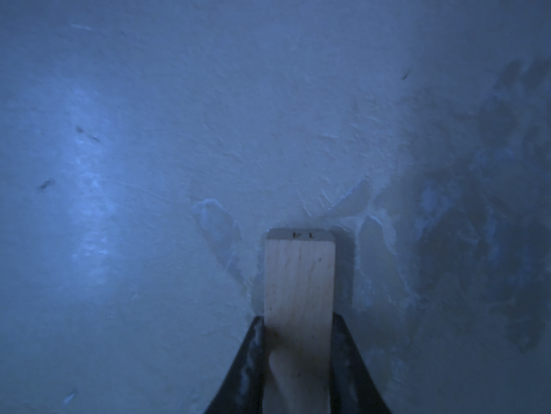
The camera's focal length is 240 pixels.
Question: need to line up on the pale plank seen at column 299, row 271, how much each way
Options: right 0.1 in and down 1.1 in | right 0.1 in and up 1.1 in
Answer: right 0.1 in and up 1.1 in

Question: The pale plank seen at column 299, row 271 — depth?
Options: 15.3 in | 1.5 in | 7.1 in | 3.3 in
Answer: 3.3 in

